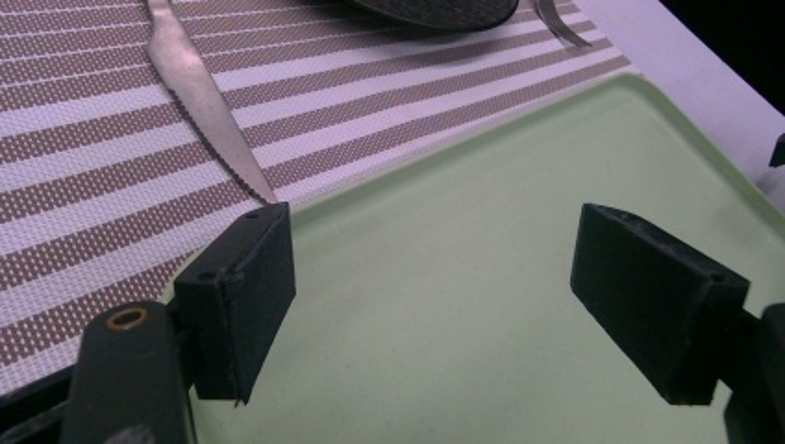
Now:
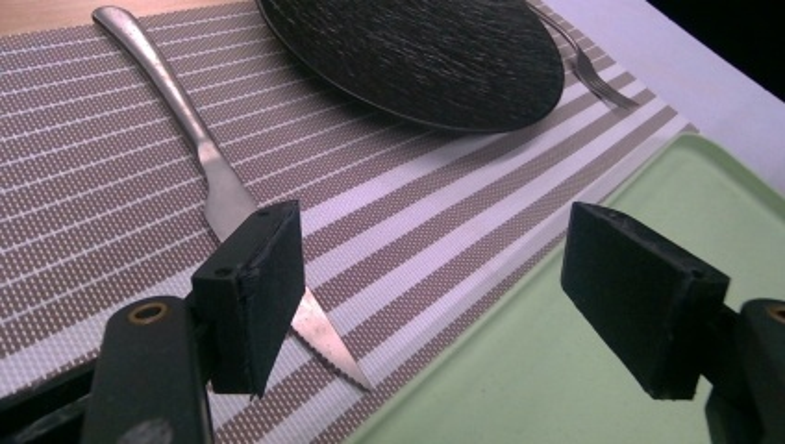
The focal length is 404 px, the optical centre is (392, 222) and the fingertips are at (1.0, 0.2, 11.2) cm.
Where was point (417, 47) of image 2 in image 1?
out of view
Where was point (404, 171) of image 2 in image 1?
[349, 55]
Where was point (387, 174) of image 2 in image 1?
[332, 55]
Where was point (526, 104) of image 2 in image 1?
[476, 17]
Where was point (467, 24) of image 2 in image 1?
out of view
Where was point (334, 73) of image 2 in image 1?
out of view
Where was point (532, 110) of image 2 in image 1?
[480, 21]
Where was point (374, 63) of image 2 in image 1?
out of view
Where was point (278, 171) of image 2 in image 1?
[226, 32]
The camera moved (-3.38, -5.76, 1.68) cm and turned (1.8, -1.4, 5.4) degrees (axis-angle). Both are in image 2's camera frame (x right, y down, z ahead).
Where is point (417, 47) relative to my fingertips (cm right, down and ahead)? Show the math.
Match in image 1: out of view, so can't triangulate
Depth ≈ 26.3 cm
Right of the camera = (x - centre x) · depth / focal length = (417 - 392) · 26.3 / 404 = 1.6 cm
Down from the camera = (y - centre y) · depth / focal length = (47 - 222) · 26.3 / 404 = -11.4 cm
From the fingertips = (right, down, depth) - fingertips = (1.6, -11.4, 26.3) - (1.0, 0.2, 11.2) = (0.6, -11.6, 15.1) cm
Would the fingertips close on that exact spot? no
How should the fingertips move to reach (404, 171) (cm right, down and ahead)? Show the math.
Match in image 1: (349, 55)
Lens distortion: small
Without the rotation = (349, 55) rotated by (-1.8, 1.4, -5.4) degrees = (345, 74)
Disparity in y = 74 - 171 = -97 px
Pixels from centre = 74 - 222 = -148 px
Depth = (focal length · move down - pixels from centre · move ahead) / disparity = (404 · (-5.76) - (-148) · 1.68) / (-97) = (-2327.04 - (-248.64)) / (-97) = -2078.4 / (-97) = 21.4 cm
Right of the camera = (x - centre x) · depth / focal length = (404 - 392) · 21.4 / 404 = 0.6 cm
Down from the camera = (y - centre y) · depth / focal length = (171 - 222) · 21.4 / 404 = -2.7 cm
From the fingertips = (right, down, depth) - fingertips = (0.6, -2.7, 21.4) - (1.0, 0.2, 11.2) = (-0.4, -2.9, 10.2) cm
Would the fingertips close on that exact spot? no
